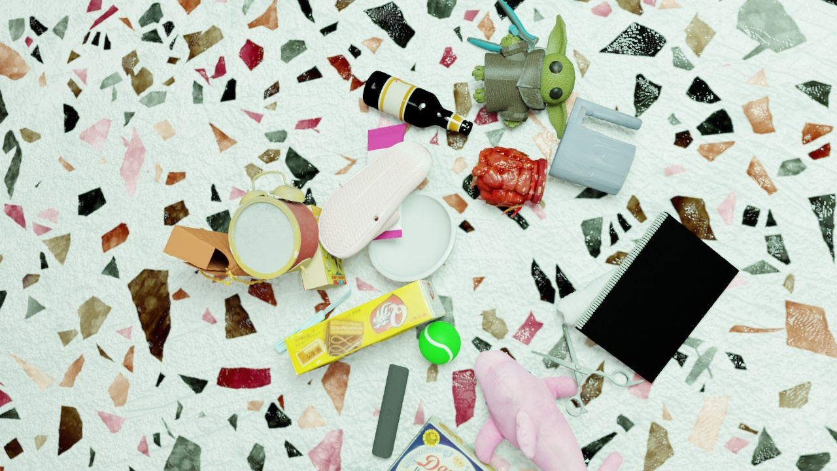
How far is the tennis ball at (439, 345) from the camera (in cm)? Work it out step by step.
Opposite edges: (439, 320), (439, 364)
Physical size across the line of sight ≈ 6.8 cm
Size in the image = 364 - 320 = 44 px
Focal length ≈ 600 px
Depth = focal length · physical size / size in the image = 600 · 6.8 / 44 = 92.7 cm
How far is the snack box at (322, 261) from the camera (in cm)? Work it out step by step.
Opposite edges: (309, 205), (325, 289)
Physical size across the line of sight ≈ 13.7 cm
Size in the image = √((325 - 309)² + (289 - 205)²) = 86 px
Depth = focal length · physical size / size in the image = 600 · 13.7 / 86 = 95.6 cm
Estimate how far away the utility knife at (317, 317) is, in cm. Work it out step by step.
Opposite edges: (276, 351), (351, 293)
Physical size across the line of sight ≈ 15.7 cm
Size in the image = √((351 - 276)² + (351 - 293)²) = 95 px
Depth = focal length · physical size / size in the image = 600 · 15.7 / 95 = 99.2 cm
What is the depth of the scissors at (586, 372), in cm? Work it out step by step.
Opposite edges: (531, 352), (643, 381)
Physical size across the line of sight ≈ 16.9 cm
Size in the image = √((643 - 531)² + (381 - 352)²) = 116 px
Depth = focal length · physical size / size in the image = 600 · 16.9 / 116 = 87.4 cm
